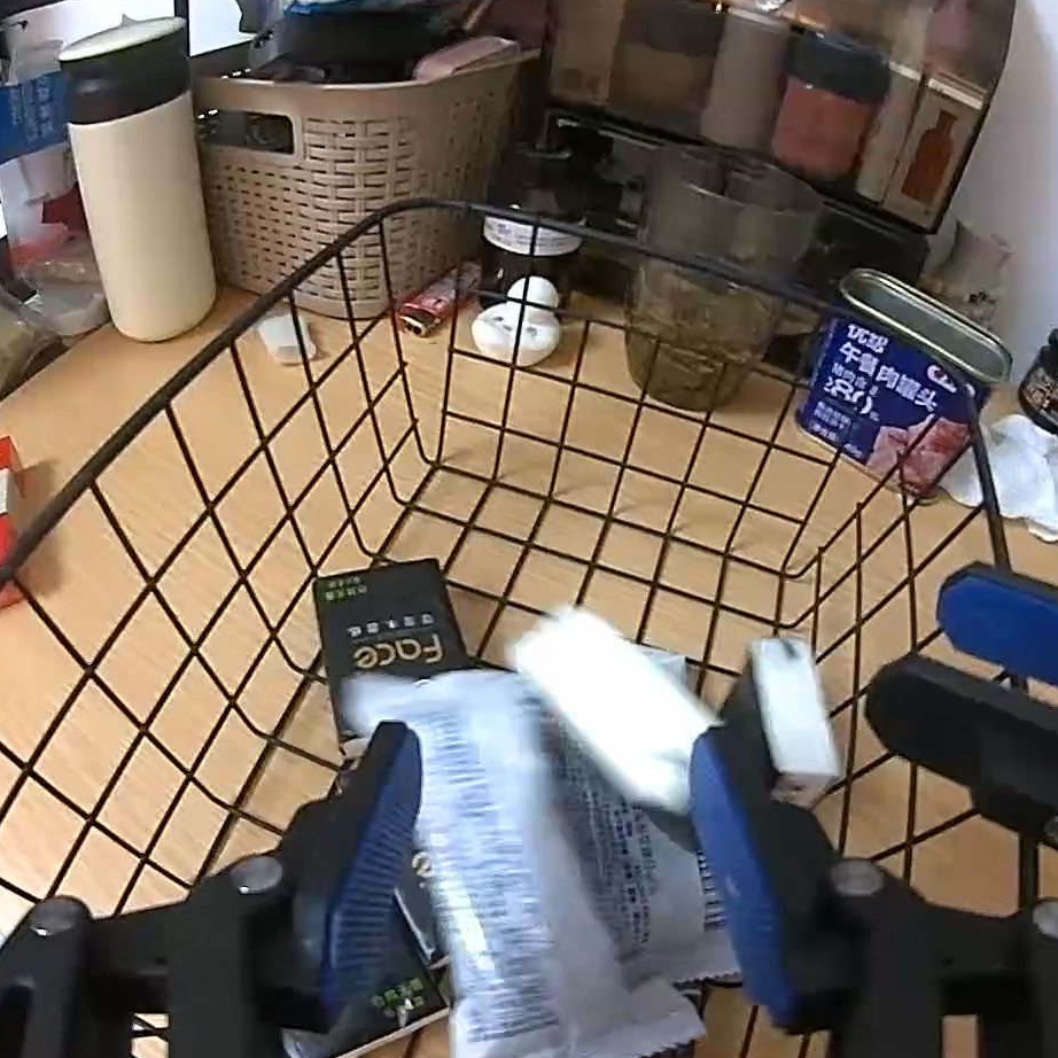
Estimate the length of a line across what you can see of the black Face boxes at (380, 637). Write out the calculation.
True span ≈ 4.7 cm
Edge pixels: (323, 664), (452, 604)
Apparent span = sqrt((452 - 323)^2 + (664 - 604)^2) = 142 px
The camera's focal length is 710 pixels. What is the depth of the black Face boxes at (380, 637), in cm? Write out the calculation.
Depth = focal length * true span / apparent span = 710 * 4.7 / 142 = 23.5 cm
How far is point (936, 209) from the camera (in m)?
0.29
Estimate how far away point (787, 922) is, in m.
0.07
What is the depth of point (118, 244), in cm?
28.9
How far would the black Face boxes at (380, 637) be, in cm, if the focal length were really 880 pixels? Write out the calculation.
Depth = focal length * true span / apparent span = 880 * 4.7 / 142 = 29.1 cm
